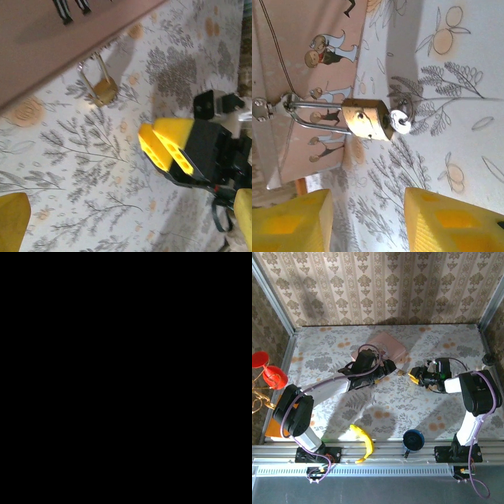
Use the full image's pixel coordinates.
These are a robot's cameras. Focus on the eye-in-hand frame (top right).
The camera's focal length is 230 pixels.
Q1. In the left-right direction, how far is the pink picture-lidded box at (300, 45) from the fingers? Round it.
A1. left 4 cm

Q2. In the tool frame, what's the up-or-down component of the offset to the silver key at (399, 121) from the tool axis? Round it.
A2. up 1 cm

Q3. Measure the gap from the fingertips to the small brass padlock at (364, 120). Round it.
A3. 5 cm

Q4. How far does the hand have to reach forward to get level with the pink picture-lidded box at (300, 45)? Round it.
A4. 8 cm

Q5. Estimate how far the silver key at (399, 121) sits to the left or right of the gripper tips. Round it.
A5. right 2 cm

